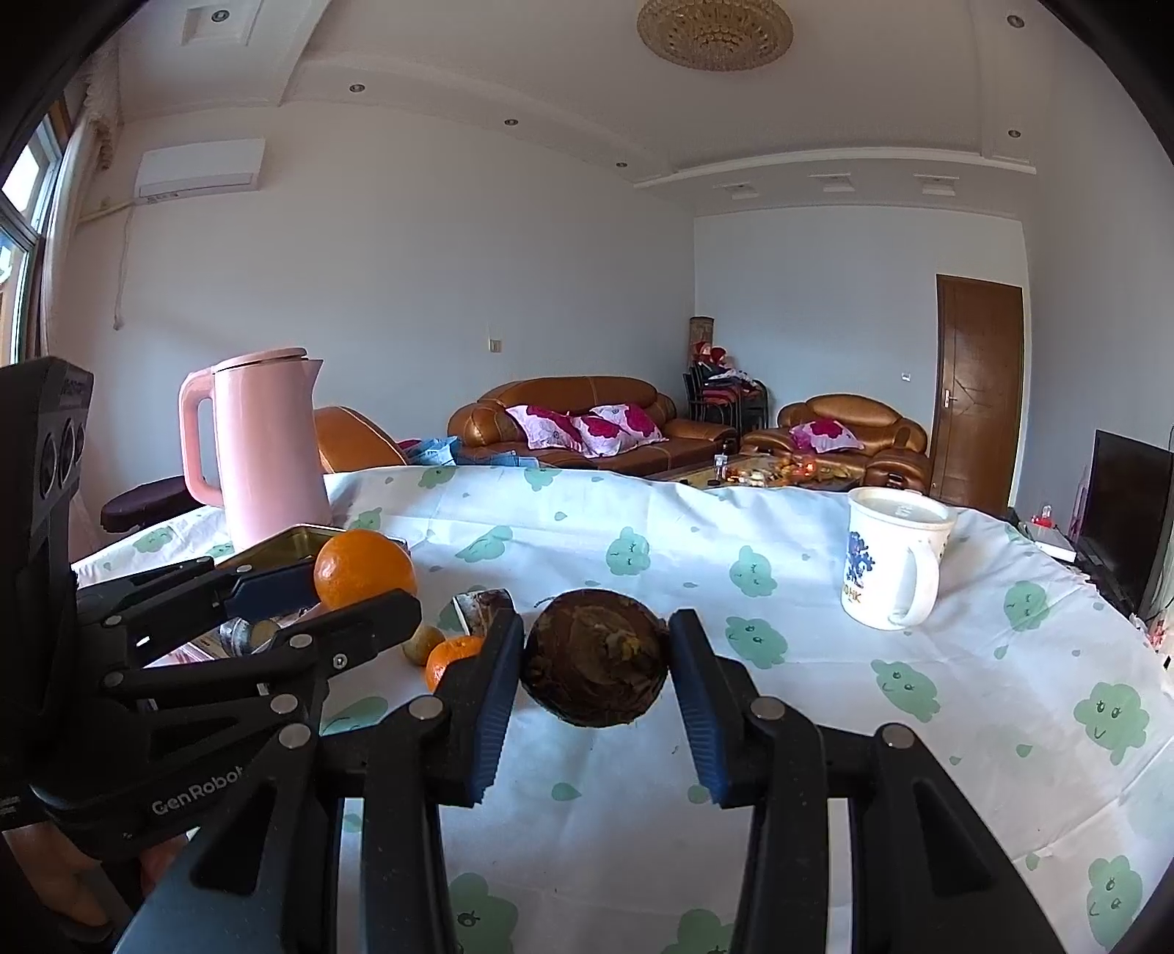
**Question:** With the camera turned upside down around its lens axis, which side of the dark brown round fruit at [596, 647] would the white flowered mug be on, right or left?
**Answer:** left

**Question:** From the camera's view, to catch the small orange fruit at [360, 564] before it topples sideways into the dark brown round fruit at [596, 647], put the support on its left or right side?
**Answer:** right

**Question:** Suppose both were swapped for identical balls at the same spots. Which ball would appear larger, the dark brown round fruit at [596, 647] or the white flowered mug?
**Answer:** the dark brown round fruit

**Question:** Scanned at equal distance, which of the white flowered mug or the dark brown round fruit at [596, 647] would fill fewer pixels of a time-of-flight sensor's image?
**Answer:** the dark brown round fruit

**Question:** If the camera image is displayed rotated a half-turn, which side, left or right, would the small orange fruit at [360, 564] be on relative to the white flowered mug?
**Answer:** right

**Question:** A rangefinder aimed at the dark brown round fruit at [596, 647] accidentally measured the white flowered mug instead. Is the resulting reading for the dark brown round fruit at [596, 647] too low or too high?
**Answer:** too high

